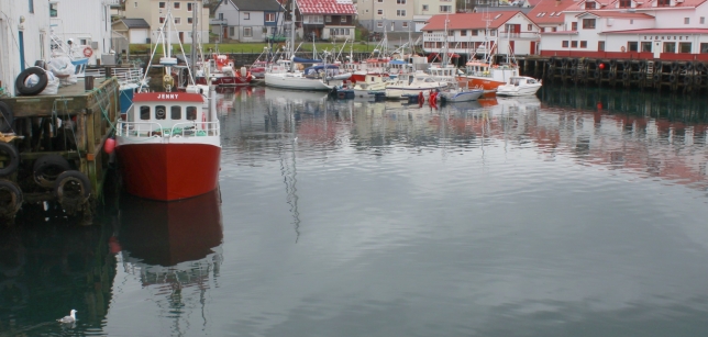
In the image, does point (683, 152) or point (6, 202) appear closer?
point (6, 202)

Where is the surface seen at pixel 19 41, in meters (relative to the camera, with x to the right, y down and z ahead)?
(-9.47, -3.61, 21.39)

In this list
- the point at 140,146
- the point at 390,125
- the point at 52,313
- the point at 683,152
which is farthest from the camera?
the point at 390,125

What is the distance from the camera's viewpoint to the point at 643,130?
38346 mm

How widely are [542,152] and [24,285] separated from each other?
72.0 feet

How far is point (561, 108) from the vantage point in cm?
4987

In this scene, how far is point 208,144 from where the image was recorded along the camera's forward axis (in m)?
20.7

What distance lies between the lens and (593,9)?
75846 mm

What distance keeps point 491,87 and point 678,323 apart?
4729 cm

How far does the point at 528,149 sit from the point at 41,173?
20.1m

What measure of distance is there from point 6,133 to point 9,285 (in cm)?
433

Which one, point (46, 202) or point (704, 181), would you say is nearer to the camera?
point (46, 202)

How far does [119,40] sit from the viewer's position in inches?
2269

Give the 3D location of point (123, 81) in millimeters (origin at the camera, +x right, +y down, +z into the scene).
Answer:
(-10115, -3816, 33277)

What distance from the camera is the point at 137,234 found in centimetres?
1847

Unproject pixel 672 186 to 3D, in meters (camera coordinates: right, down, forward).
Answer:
(10.01, 0.55, 24.07)

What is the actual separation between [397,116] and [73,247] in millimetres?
29255

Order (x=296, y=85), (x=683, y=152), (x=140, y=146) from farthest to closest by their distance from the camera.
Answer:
(x=296, y=85) > (x=683, y=152) > (x=140, y=146)

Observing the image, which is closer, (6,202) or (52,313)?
(52,313)

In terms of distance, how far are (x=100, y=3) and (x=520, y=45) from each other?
50.1 meters

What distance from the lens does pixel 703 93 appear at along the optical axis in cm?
5910

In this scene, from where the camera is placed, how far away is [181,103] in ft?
71.5

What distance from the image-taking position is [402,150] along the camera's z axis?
103ft
